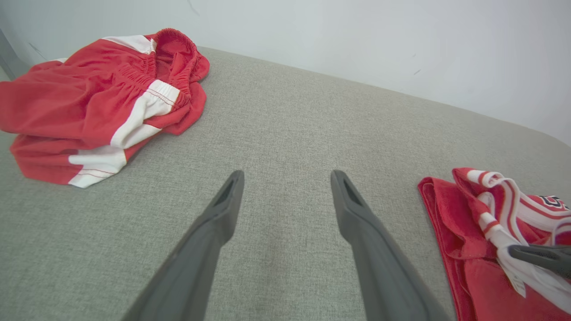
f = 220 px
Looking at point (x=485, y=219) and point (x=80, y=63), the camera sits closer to point (x=485, y=219).
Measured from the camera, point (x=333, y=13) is 0.485 metres away.
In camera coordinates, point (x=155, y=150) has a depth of 0.205 metres.
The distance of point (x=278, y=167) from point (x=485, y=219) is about 0.184 metres.
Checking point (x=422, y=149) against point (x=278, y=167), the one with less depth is point (x=278, y=167).
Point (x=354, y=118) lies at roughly 0.299 metres from the camera.
